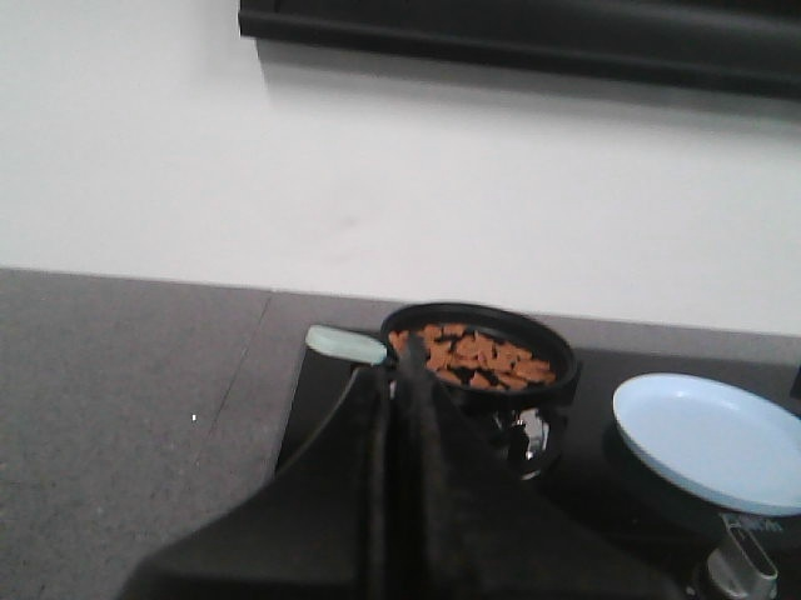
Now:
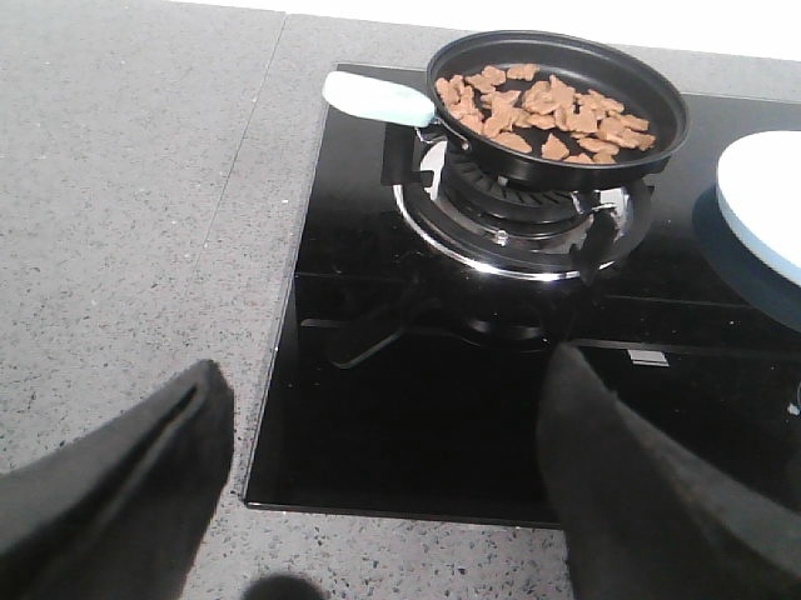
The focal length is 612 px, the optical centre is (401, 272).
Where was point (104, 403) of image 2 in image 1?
[104, 592]
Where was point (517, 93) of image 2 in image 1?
[450, 343]
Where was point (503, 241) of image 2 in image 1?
hidden
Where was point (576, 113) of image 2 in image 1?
[494, 357]
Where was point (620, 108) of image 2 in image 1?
[528, 354]
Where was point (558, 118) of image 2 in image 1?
[481, 360]
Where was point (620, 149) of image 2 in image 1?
[528, 383]
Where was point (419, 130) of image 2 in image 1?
[375, 367]
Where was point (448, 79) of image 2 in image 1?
[398, 333]
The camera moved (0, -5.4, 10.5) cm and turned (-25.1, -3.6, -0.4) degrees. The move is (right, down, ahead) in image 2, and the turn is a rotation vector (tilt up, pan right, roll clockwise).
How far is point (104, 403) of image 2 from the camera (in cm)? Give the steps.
Match in image 1: (104, 592)
Lens distortion: small
Without the rotation = (104, 592) rotated by (25.1, 3.6, 0.4) degrees = (179, 293)
Parallax in y = 293 − 403 = -110 px
Pixels from centre = 293 − 272 = 21 px
Depth = (focal length × move down − pixels from centre × move ahead) ÷ parallax = (612 × (-5.4) − 21 × 10.5) ÷ (-110) = (-3304.8 − 220.5) ÷ (-110) = -3525.3 ÷ (-110) = 32.0 cm
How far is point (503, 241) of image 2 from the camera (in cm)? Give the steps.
Match in image 1: hidden, so can't triangulate
Depth ≈ 39.6 cm
